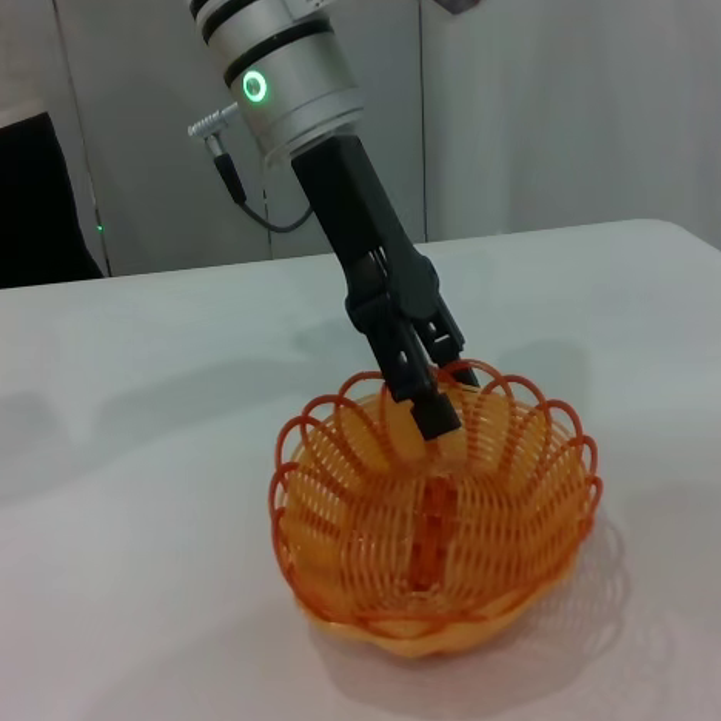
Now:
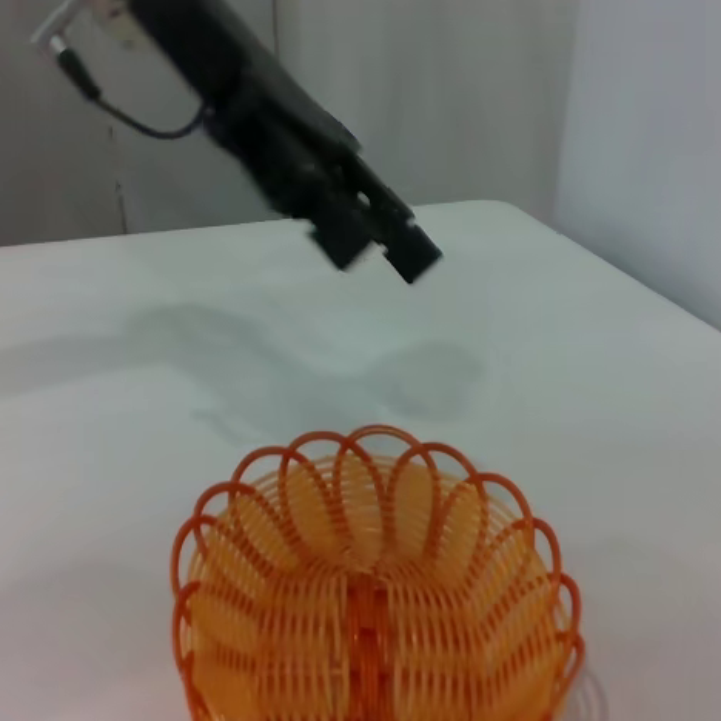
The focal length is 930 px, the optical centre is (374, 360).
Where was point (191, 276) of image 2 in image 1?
[332, 301]
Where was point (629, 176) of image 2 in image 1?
out of view
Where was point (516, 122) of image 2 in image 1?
[675, 130]
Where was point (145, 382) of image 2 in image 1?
[284, 414]
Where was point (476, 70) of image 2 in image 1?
[631, 76]
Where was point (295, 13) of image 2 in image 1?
[440, 21]
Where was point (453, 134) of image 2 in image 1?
[604, 143]
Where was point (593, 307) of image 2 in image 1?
out of view
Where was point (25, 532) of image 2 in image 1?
[163, 573]
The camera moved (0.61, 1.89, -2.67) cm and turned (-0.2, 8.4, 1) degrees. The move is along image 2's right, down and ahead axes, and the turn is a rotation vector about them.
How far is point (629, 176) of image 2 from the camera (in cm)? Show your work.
In image 1: out of view, so can't triangulate
Depth ≈ 76.6 cm
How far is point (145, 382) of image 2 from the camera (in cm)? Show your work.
In image 1: (284, 414)
Lens distortion: small
Without the rotation = (284, 414) rotated by (0.2, -8.4, -1) degrees = (144, 415)
Parallax in y = 415 - 382 = 33 px
Pixels from centre = 415 - 360 = 55 px
Depth = (focal length × move down - pixels from centre × move ahead) / parallax = (930 × 1.89 - 55 × (-2.67)) / 33 = (1757.7 - (-146.85)) / 33 = 1904.55 / 33 = 57.7 cm
